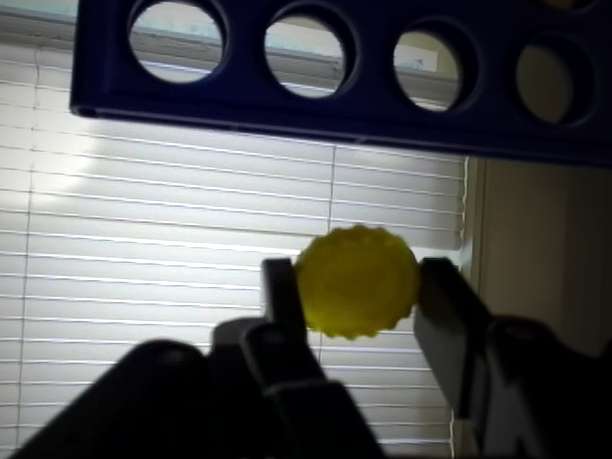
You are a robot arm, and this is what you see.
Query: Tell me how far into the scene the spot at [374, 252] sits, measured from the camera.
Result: Approximately 0.165 m.
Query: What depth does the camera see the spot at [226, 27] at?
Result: Around 0.178 m.
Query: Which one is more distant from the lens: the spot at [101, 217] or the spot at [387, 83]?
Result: My answer is the spot at [101, 217].
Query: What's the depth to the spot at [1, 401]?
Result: It's roughly 0.667 m from the lens.
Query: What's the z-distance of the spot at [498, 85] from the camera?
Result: Roughly 0.196 m from the viewpoint.
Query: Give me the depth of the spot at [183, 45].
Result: That's 0.723 m.
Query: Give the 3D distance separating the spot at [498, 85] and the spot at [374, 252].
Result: Best guess: 0.066 m.
